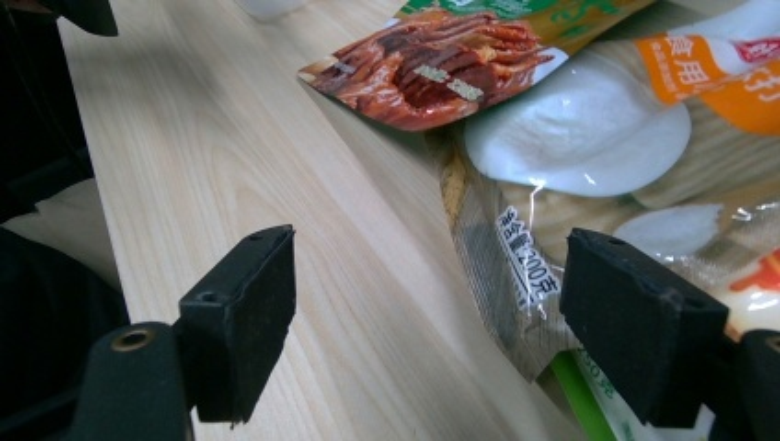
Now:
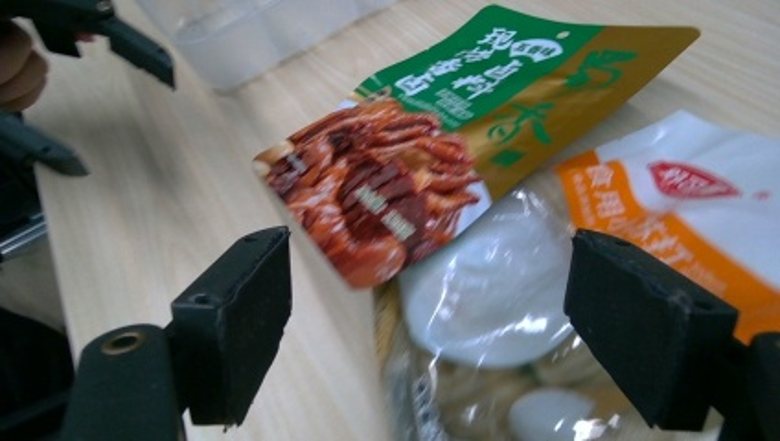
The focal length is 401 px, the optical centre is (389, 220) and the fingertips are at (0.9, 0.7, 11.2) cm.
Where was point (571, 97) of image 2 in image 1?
out of view
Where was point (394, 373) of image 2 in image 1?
[469, 228]
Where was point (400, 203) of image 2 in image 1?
[464, 72]
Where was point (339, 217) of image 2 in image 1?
[396, 95]
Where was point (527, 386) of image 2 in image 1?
[631, 213]
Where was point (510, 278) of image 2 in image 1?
[593, 130]
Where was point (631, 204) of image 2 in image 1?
[715, 73]
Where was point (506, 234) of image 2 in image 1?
[584, 93]
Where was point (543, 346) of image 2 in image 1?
[641, 180]
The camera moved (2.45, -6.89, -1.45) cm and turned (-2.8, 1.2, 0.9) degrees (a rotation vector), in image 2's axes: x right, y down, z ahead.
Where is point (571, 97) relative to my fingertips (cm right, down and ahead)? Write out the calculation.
Same point in image 1: out of view, so can't triangulate
Estimated depth ≈ 22.0 cm
Right of the camera = (x − centre x) × depth ÷ focal length = (571 − 389) × 22.0 ÷ 401 = 10.0 cm
Down from the camera = (y − centre y) × depth ÷ focal length = (97 − 220) × 22.0 ÷ 401 = -6.7 cm
Offset = (right, down, depth) − fingertips = (10.0, -6.7, 22.0) − (0.9, 0.7, 11.2) = (9.1, -7.4, 10.8) cm
Would the fingertips close on that exact spot? no
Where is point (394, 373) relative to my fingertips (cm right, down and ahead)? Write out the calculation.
Same point in image 1: (469, 228)
Lens distortion: small
With the camera's turn undone = (469, 228) rotated by (2.8, -1.2, -0.9) degrees = (460, 207)
Disparity in y = 207 − 373 = -166 px
Pixels from centre = 207 − 220 = -13 px
Depth = (focal length × move down − pixels from centre × move ahead) ÷ disparity = (401 × (-6.89) − (-13) × (-1.45)) ÷ (-166) = (-2762.89 − 18.85) ÷ (-166) = -2781.74 ÷ (-166) = 16.8 cm
Right of the camera = (x − centre x) × depth ÷ focal length = (394 − 389) × 16.8 ÷ 401 = 0.2 cm
Down from the camera = (y − centre y) × depth ÷ focal length = (373 − 220) × 16.8 ÷ 401 = 6.4 cm
Offset = (right, down, depth) − fingertips = (0.2, 6.4, 16.8) − (0.9, 0.7, 11.2) = (-0.7, 5.7, 5.6) cm
Would the fingertips close on that exact spot? no
